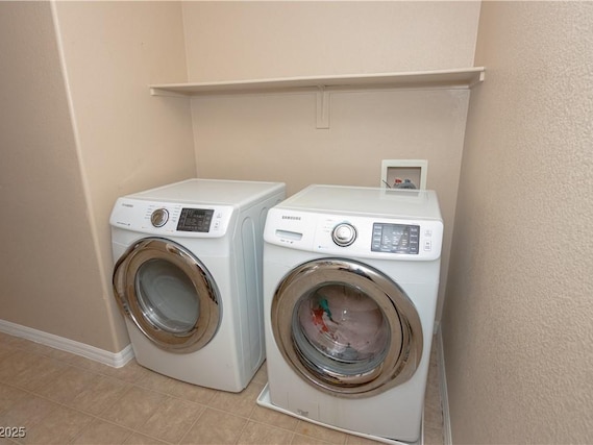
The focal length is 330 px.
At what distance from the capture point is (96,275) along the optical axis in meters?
1.63

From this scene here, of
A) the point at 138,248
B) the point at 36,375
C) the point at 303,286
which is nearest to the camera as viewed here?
the point at 303,286

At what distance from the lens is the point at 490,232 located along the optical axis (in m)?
1.00

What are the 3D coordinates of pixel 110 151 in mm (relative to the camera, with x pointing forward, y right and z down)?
(1598, -903, -346)

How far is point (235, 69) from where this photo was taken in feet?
6.58

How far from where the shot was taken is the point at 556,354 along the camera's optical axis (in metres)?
0.56

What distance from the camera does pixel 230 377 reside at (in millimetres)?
1544

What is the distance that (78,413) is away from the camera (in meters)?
1.51

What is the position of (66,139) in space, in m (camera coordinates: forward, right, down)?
(1.45, -1.02, -0.37)

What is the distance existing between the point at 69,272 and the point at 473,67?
2239 mm

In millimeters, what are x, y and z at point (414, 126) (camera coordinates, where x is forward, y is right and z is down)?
(1767, 642, -523)

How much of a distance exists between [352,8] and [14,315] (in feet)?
8.71

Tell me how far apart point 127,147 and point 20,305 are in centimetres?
121

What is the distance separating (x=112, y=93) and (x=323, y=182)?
1203mm

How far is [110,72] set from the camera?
157 centimetres

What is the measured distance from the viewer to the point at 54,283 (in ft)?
5.83

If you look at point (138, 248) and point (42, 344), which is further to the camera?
point (42, 344)

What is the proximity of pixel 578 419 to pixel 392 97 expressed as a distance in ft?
5.31

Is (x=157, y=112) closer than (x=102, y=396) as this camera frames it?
No

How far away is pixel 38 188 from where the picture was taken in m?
1.61

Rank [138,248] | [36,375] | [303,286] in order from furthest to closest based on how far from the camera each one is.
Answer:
[36,375] > [138,248] > [303,286]

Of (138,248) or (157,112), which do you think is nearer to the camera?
(138,248)

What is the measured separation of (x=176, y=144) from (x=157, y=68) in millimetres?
435
